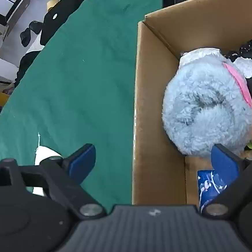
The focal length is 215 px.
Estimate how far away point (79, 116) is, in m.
0.362
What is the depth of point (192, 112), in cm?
16.6
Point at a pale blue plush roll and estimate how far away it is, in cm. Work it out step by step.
Pixel: (203, 108)
Opposite edges: (162, 108), (250, 96)
Size in pixels = sqrt((250 - 162)**2 + (108 - 96)**2) = 89 px
Physical size ~ 7.3 cm
Distance from the camera = focal length * physical size / size in pixels = 215 * 7.3 / 89 = 17.6 cm
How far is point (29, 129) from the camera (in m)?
0.448
